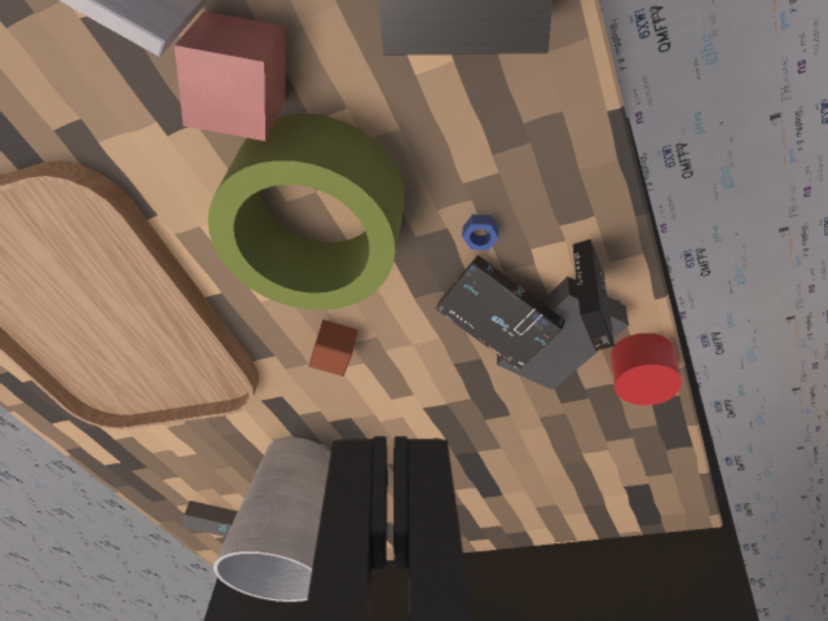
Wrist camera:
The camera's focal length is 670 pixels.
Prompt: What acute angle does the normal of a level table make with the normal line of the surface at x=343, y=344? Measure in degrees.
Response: 89°

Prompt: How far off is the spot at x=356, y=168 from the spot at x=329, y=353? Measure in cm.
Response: 16.1 cm

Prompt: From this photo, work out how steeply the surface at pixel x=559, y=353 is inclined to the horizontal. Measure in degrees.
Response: 0°

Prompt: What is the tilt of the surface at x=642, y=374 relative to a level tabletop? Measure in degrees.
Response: 0°

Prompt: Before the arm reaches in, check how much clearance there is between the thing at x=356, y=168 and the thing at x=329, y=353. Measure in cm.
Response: 5.6 cm

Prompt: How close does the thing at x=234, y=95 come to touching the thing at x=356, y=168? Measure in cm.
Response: 0.8 cm

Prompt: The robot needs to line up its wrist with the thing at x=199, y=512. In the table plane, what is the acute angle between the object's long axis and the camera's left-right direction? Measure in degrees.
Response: 16°

